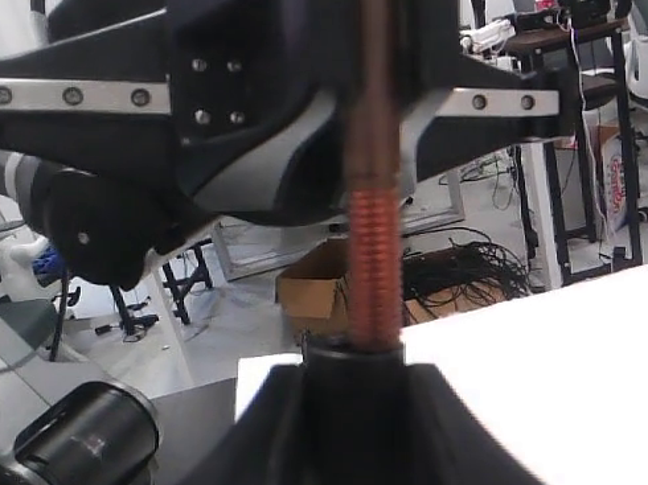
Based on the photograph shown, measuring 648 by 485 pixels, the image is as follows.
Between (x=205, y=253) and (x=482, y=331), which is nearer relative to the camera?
(x=482, y=331)

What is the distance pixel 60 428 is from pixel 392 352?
37.8 cm

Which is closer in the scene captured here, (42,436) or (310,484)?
(310,484)

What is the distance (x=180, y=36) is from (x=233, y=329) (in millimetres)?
2336

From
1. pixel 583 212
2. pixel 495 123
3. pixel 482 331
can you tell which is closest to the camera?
pixel 495 123

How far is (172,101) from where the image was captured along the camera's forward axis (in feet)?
0.515

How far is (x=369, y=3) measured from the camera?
0.319 ft

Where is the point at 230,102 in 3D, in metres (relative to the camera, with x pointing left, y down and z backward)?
(0.022, -0.033, -0.155)

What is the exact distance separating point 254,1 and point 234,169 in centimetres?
3.8

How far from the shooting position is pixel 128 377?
7.586ft

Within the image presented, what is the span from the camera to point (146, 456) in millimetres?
445

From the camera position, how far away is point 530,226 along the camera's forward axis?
2.265 m

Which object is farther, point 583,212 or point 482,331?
point 583,212

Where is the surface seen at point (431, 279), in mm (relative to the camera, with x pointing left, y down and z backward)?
(-340, 117, -2024)

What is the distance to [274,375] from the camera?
0.109 m

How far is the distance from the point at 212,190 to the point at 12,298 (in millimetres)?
2252

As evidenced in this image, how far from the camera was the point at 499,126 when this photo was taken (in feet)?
0.639

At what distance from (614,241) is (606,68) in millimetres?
613

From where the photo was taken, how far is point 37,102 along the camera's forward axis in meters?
0.161

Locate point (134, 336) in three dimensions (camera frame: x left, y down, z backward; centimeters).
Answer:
(75.0, 37.1, -261.9)

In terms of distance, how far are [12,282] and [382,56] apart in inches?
90.51

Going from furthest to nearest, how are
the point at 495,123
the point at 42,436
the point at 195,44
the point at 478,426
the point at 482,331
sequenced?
the point at 482,331 > the point at 42,436 > the point at 495,123 > the point at 195,44 > the point at 478,426

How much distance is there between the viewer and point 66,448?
41.6cm
